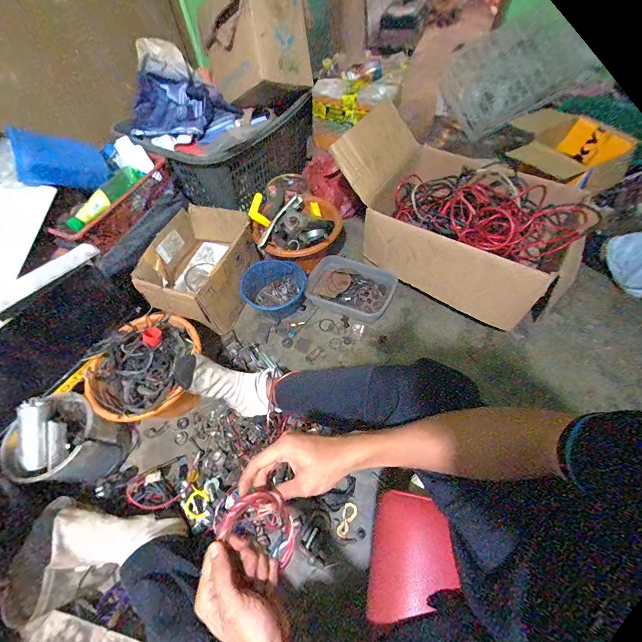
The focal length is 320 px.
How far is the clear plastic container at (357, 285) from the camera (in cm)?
93.6
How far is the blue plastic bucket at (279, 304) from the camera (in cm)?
93.0
